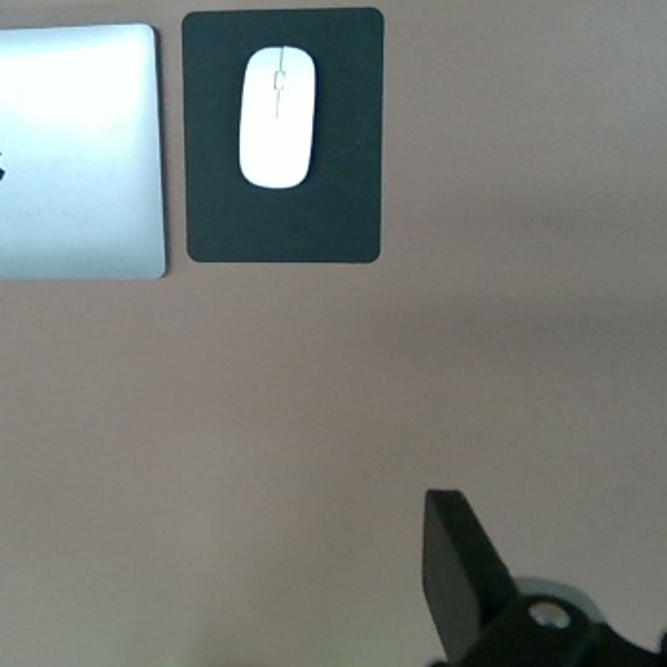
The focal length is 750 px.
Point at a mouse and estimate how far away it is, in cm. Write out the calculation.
Location: (280, 77)
Endpoints: (273, 189), (280, 47)
Apparent span = √((280 − 273)² + (189 − 47)²) = 142 px
Actual span ≈ 11.3 cm
Distance from the camera = focal length × actual span ÷ apparent span = 750 × 11.3 ÷ 142 = 59.7 cm
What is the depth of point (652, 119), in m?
0.589
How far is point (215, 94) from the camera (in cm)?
61.3
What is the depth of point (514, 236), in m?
0.614
